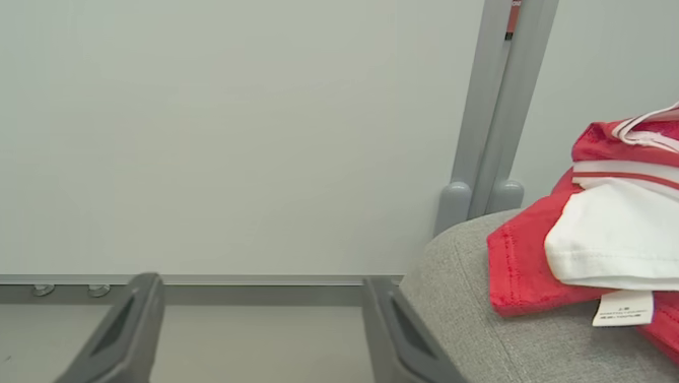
* **the spot at pixel (34, 222) depth from viewpoint:** 704 mm
* **the spot at pixel (24, 21) depth from viewpoint:** 592 mm
* **the spot at pixel (529, 283) depth from viewpoint:** 329 mm
* **the spot at pixel (299, 229) depth from viewpoint:** 750 mm
